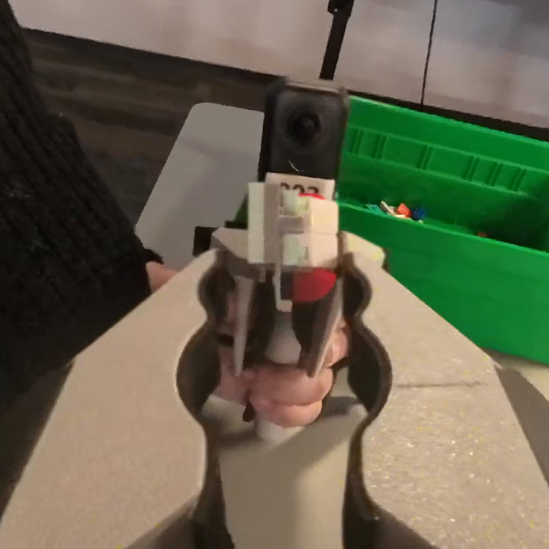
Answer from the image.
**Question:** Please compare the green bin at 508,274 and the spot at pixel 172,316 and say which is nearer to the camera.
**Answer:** spot at pixel 172,316

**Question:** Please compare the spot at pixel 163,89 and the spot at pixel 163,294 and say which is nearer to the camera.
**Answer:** spot at pixel 163,294

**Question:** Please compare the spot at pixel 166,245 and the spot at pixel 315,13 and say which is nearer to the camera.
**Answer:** spot at pixel 166,245

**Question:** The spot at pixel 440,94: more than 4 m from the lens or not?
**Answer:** No

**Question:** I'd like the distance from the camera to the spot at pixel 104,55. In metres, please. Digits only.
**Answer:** 2.85

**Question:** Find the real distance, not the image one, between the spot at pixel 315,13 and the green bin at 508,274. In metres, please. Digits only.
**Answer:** 2.64

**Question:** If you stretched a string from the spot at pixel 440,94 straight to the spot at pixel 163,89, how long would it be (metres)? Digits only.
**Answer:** 1.39

